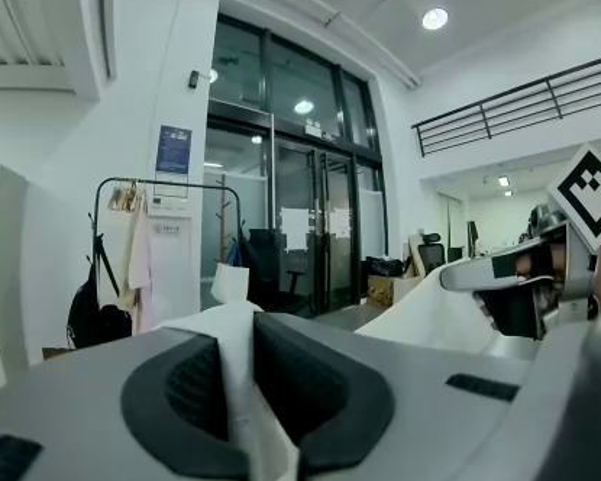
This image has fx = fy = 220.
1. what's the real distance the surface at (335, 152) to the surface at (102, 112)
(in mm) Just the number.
3264
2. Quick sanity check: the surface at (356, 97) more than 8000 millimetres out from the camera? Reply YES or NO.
NO.
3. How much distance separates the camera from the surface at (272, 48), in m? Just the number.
2.861
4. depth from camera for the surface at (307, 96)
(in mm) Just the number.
3333
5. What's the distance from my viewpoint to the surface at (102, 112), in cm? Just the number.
119.6
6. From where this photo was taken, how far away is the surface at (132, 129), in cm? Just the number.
139.2
